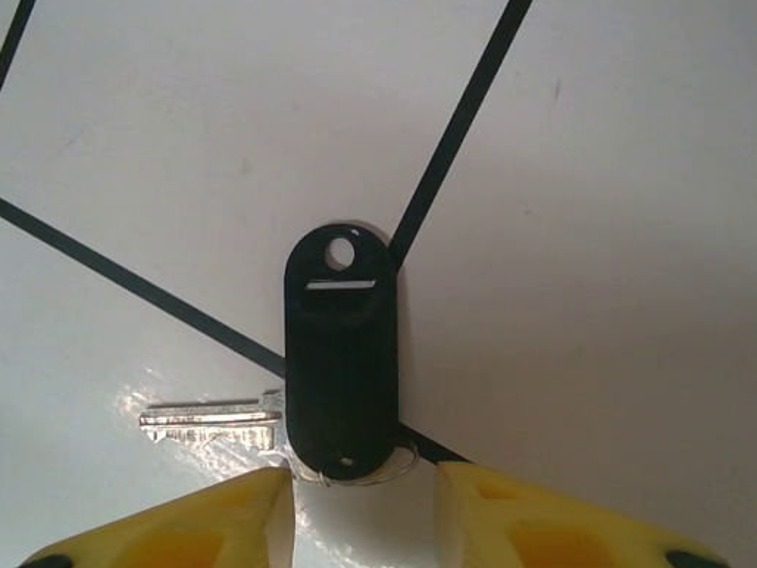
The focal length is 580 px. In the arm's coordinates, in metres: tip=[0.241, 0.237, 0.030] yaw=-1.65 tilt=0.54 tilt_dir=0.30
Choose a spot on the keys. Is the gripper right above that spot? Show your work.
Keys: pixel (213, 418)
Going straight down, the gripper lands at: (382, 466)
Gap right in the picture: about -0.036 m
Gap up in the picture: about 0.007 m
Picture right, in the arm's axes = (cos(yaw), sin(yaw)) = (cos(-1.65), sin(-1.65)) = (-0.079, -0.997)
Picture up, in the arm's axes = (-sin(yaw), cos(yaw)) = (0.997, -0.079)
Move = gap right * picture right + gap up * picture up = -0.036 * (-0.079, -0.997) + 0.007 * (0.997, -0.079) = (0.010, 0.035) m
Goal = tip + move = (0.241, 0.237) + (0.010, 0.035) = (0.251, 0.272) m
Length of the move = sqrt(0.010^2 + 0.035^2) = 0.036 m
Lined up (within 0.02 m)? 0.036 >= 0.02, so no
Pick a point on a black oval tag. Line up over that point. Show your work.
Black oval tag: pixel (338, 355)
Going straight down, the gripper lands at: (382, 466)
Gap right in the picture: about -0.008 m
Gap up in the picture: about 0.020 m
Picture right, in the arm's axes = (cos(yaw), sin(yaw)) = (cos(-1.65), sin(-1.65)) = (-0.079, -0.997)
Picture up, in the arm's axes = (-sin(yaw), cos(yaw)) = (0.997, -0.079)
Move = gap right * picture right + gap up * picture up = -0.008 * (-0.079, -0.997) + 0.020 * (0.997, -0.079) = (0.021, 0.006) m
Goal = tip + move = (0.241, 0.237) + (0.021, 0.006) = (0.262, 0.243) m
Length of the move = sqrt(0.021^2 + 0.006^2) = 0.022 m
Lined up to begin with (within 0.02 m)? 0.022 >= 0.02, so no
